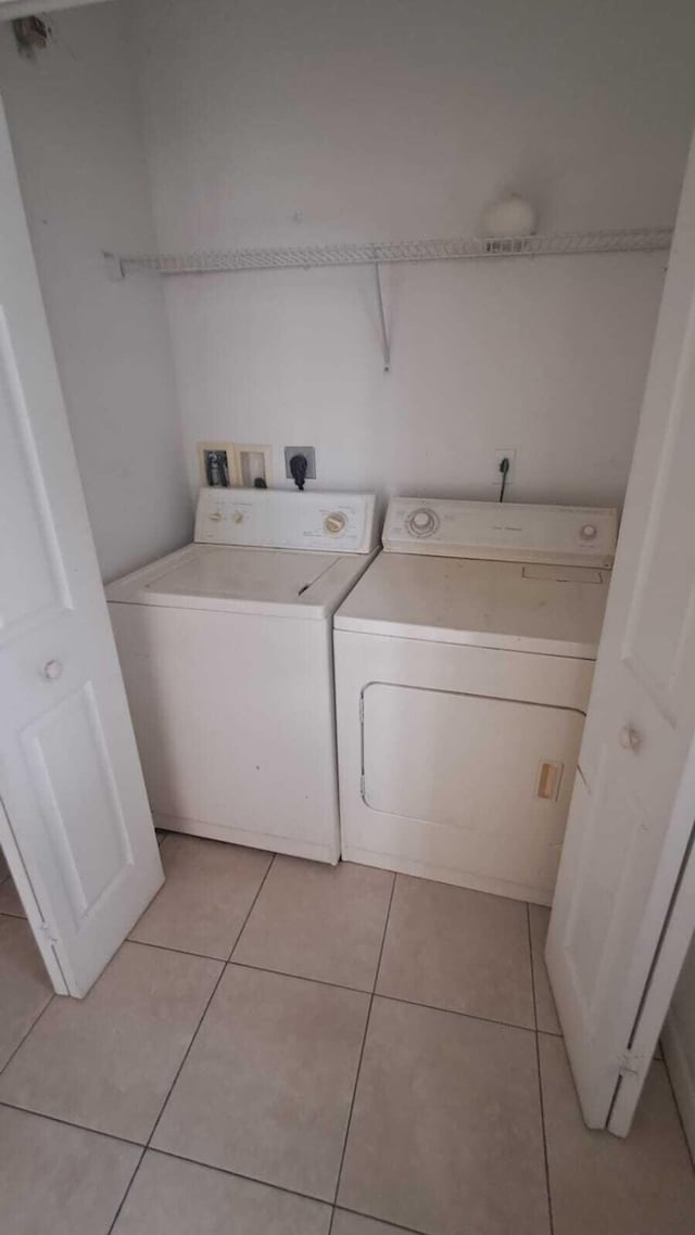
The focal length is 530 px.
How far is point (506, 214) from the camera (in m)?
1.43
